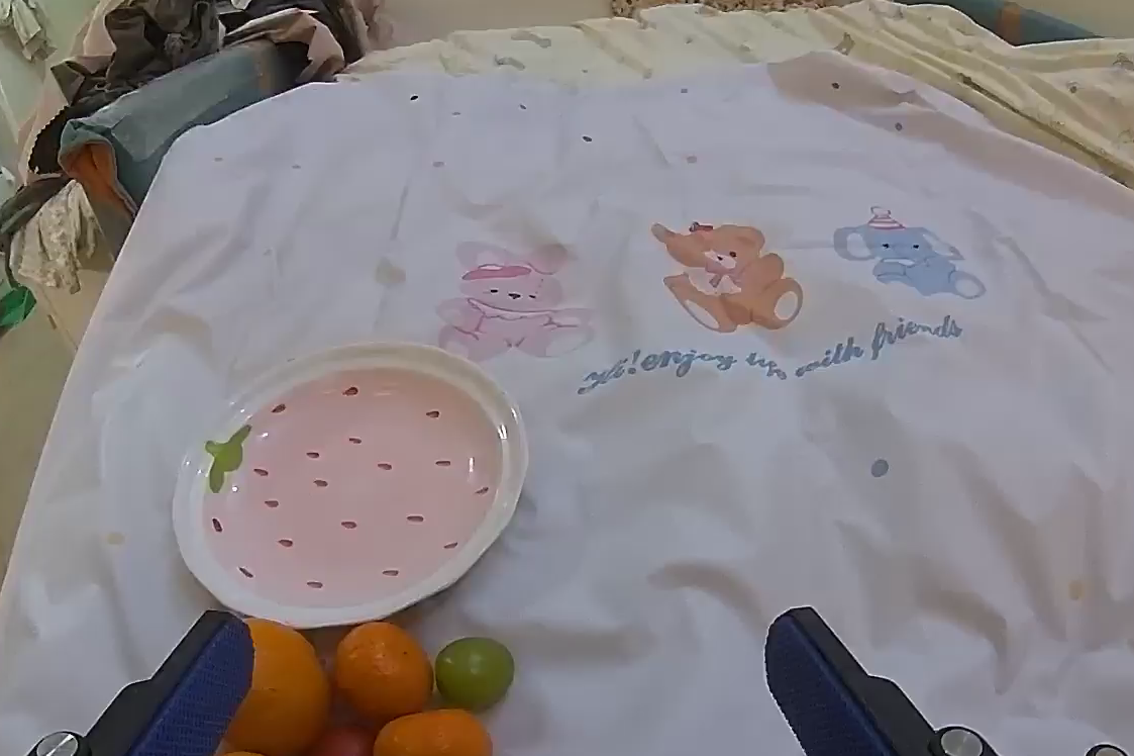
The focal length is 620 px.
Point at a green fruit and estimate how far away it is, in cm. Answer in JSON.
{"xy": [476, 666], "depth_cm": 24.2}
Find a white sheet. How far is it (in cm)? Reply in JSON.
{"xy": [1020, 579], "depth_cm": 21.7}
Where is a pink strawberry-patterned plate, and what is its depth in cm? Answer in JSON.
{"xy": [364, 474], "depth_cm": 35.3}
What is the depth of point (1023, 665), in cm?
19.6
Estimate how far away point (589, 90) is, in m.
0.773
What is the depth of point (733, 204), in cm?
49.0
